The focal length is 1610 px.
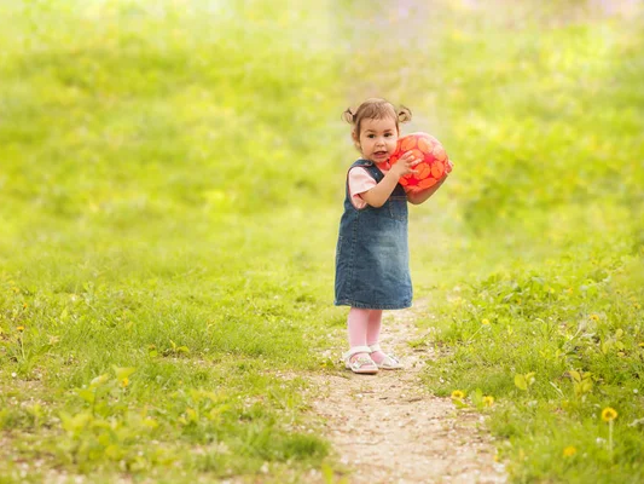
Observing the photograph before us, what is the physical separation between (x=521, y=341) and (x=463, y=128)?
14654mm

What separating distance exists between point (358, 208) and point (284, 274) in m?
4.99

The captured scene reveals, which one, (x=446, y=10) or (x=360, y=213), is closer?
(x=360, y=213)

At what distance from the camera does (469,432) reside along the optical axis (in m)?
7.64

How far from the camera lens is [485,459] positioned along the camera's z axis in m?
7.04

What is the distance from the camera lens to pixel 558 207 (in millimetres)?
20060

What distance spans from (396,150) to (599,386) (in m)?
2.31

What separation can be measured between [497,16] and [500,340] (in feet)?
74.0

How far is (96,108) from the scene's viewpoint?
81.9 ft

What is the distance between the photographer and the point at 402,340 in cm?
1166

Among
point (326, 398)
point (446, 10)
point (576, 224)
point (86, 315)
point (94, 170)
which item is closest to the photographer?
point (326, 398)

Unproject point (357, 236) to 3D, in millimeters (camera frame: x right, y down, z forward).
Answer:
(219, -34, 10065)

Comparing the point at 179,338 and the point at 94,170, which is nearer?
the point at 179,338

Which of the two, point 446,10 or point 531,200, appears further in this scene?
point 446,10

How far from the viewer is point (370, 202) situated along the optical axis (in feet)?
32.0

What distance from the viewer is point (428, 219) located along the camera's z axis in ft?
70.2

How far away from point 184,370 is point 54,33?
20.0 m

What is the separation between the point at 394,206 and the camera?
10.2m

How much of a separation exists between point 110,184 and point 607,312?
12637mm

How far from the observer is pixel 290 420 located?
7.75 meters

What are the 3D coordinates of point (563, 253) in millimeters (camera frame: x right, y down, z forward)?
(2269, 108, 15170)

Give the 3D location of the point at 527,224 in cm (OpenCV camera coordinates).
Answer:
(243, -21, 1910)

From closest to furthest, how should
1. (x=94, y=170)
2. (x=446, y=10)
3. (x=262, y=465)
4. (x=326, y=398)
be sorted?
1. (x=262, y=465)
2. (x=326, y=398)
3. (x=94, y=170)
4. (x=446, y=10)
